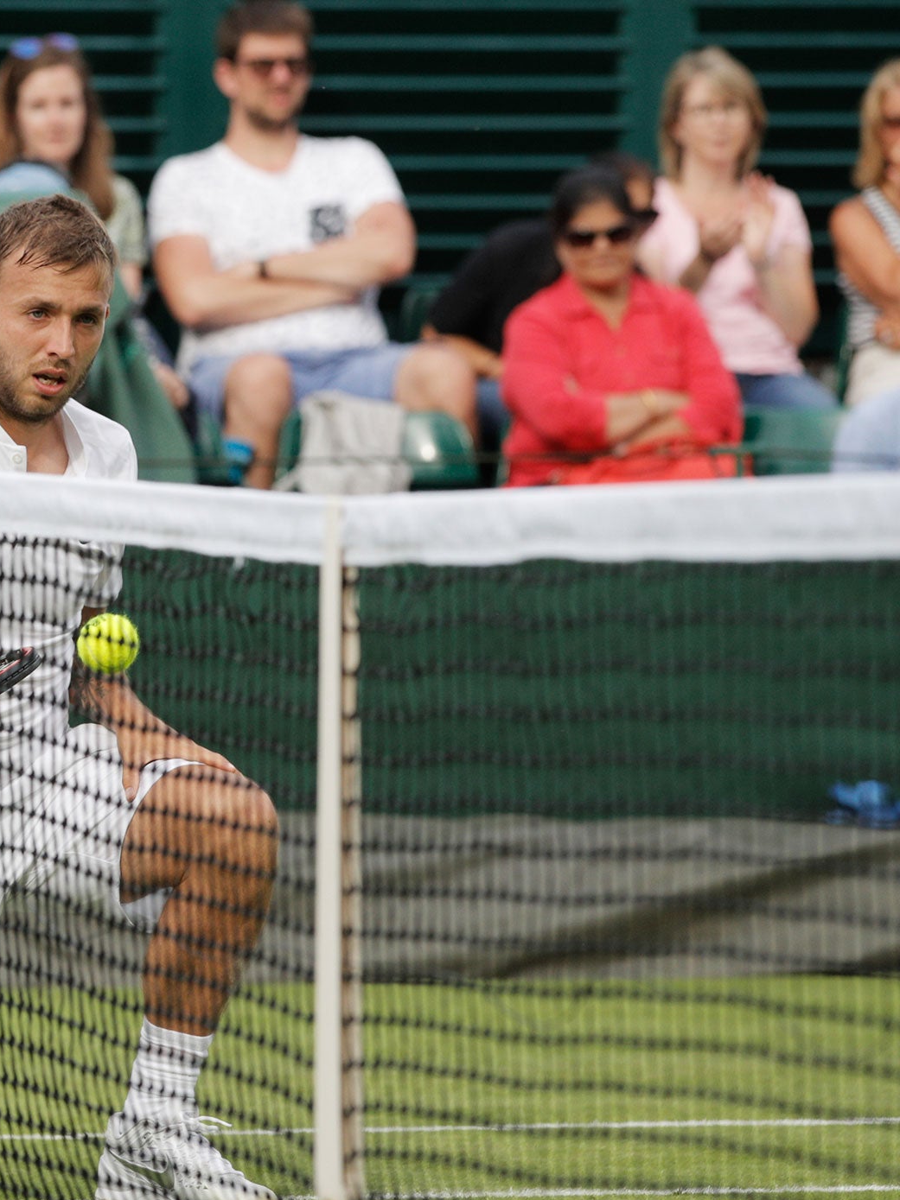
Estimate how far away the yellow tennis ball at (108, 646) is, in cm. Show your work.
Edge pixels: (76, 642), (140, 642)
Actual span ≈ 10.4 cm
Span in the image = 140 − 76 = 64 px
Focal length ≈ 4930 px
Distance = focal length × actual span ÷ span in the image = 4930 × 10.4 ÷ 64 = 801.1 cm
